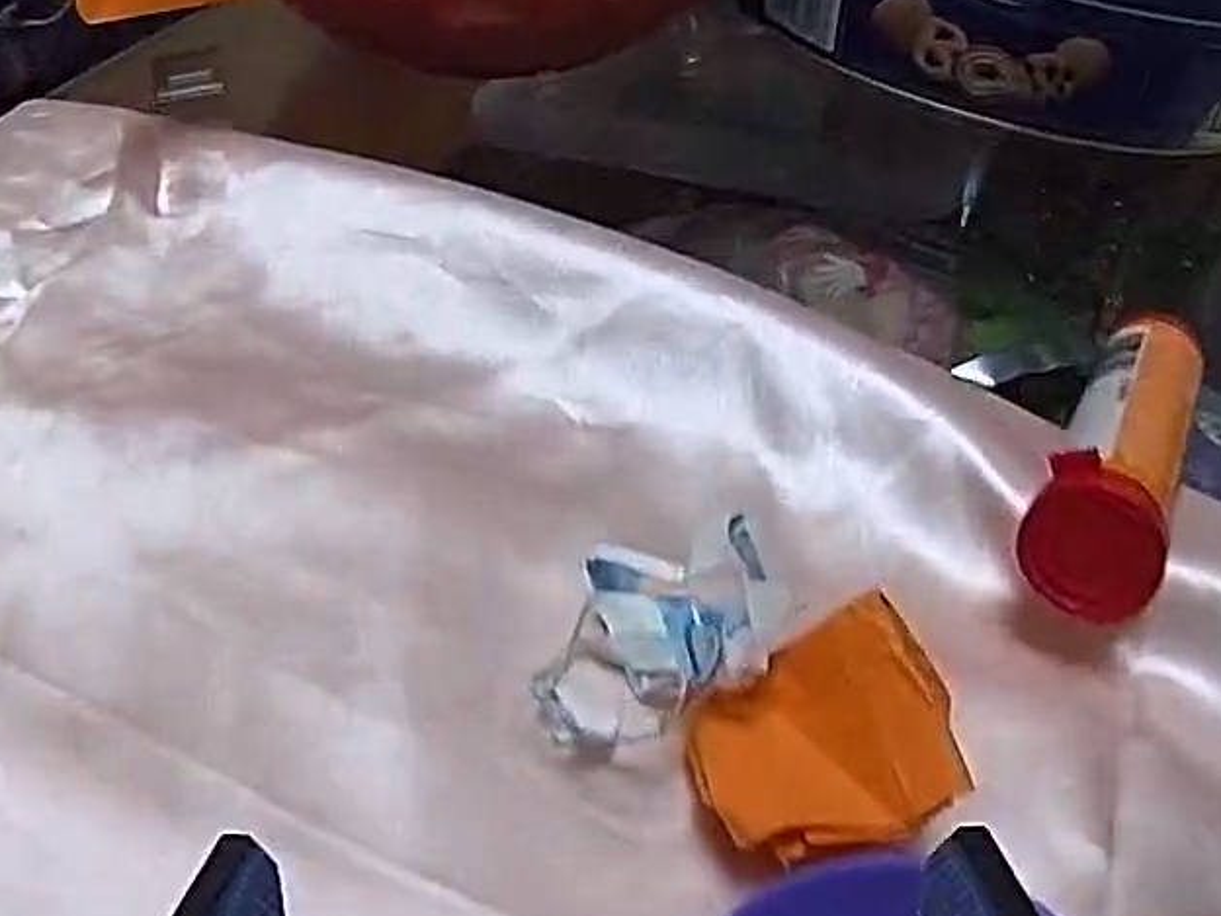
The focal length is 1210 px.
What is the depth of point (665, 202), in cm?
53.8
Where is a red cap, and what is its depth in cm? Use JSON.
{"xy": [1106, 512], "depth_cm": 21.6}
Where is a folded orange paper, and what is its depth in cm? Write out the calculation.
Location: (823, 745)
Opposite edges: (704, 813), (946, 684)
Size in the image = √((946 − 704)² + (813 − 684)²) = 274 px
Physical size ≈ 4.6 cm
Distance = focal length × physical size / size in the image = 1210 × 4.6 / 274 = 20.3 cm
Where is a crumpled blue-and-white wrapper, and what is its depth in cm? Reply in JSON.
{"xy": [657, 635], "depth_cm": 23.4}
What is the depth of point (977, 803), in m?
0.210
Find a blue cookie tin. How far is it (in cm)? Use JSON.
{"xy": [1036, 14], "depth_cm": 36.9}
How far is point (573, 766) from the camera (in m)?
0.214
